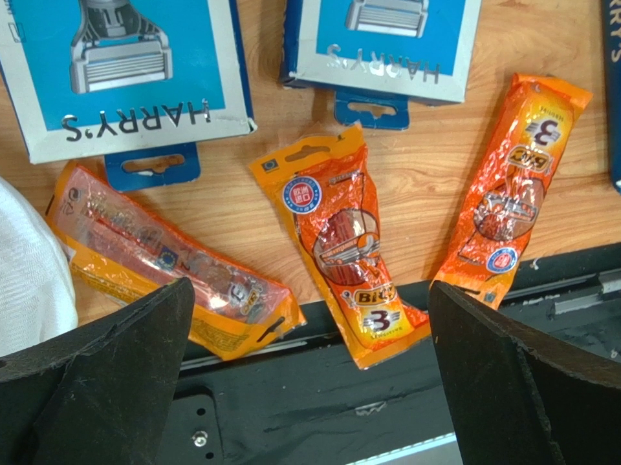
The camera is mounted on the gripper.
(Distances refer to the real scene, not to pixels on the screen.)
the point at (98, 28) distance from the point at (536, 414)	238 mm
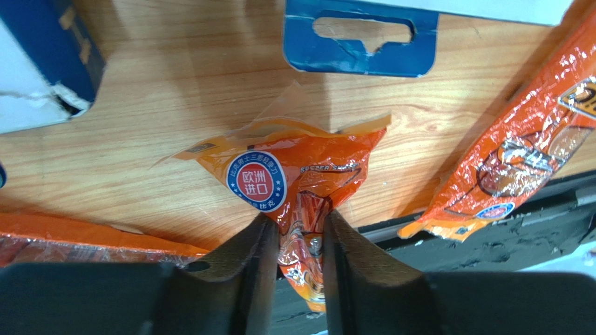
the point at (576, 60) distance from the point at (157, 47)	171 mm
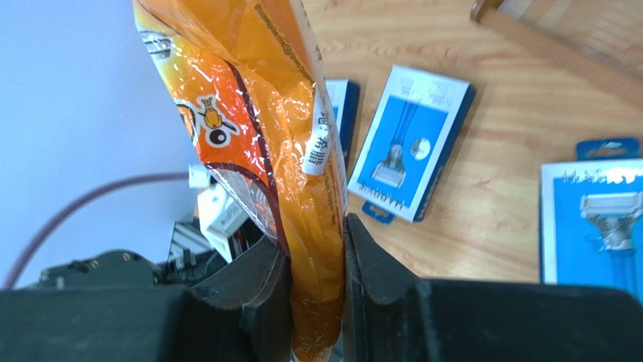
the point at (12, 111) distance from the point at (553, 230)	817 mm
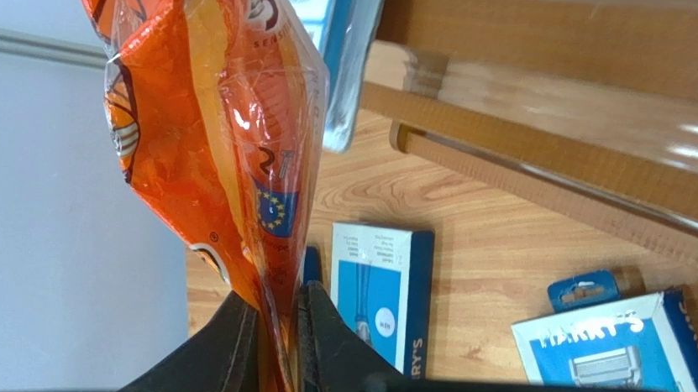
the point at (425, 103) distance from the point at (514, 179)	143 mm
